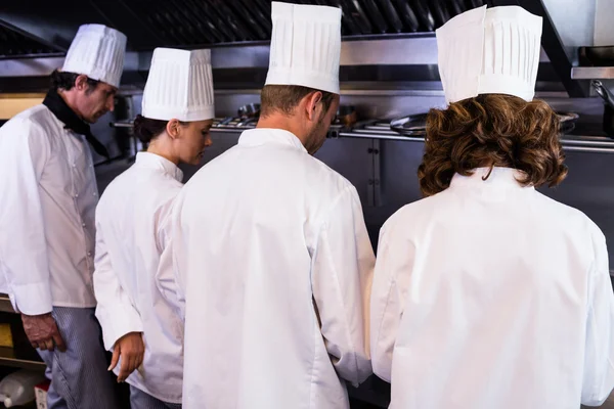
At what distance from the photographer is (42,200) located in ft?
5.74

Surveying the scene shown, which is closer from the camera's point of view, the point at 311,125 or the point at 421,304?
the point at 421,304

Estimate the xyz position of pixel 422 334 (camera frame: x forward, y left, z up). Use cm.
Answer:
(99, -20, -22)

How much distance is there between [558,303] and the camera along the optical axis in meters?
0.92

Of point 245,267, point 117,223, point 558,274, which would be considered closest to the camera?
point 558,274

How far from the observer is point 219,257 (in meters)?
1.18

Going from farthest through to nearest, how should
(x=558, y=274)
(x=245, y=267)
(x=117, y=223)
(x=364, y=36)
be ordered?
(x=364, y=36) → (x=117, y=223) → (x=245, y=267) → (x=558, y=274)

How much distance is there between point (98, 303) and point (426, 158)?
1.00 meters

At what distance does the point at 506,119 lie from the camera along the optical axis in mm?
915

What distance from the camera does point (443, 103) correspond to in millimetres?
1932

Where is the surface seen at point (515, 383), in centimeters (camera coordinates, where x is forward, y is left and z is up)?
(97, -35, -30)

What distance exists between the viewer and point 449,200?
977 millimetres

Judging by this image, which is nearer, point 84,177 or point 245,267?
point 245,267

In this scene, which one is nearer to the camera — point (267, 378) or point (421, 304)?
point (421, 304)

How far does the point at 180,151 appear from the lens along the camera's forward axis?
157 centimetres

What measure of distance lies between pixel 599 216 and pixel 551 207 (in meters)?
1.00

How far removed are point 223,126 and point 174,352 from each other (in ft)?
2.75

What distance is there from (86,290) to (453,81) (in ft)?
4.45

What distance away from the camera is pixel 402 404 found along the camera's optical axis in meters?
1.02

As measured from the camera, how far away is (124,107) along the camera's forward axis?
256 cm

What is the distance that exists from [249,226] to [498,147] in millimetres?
487

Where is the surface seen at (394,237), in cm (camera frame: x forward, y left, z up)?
(102, -15, -6)

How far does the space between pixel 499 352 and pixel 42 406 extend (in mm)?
1812
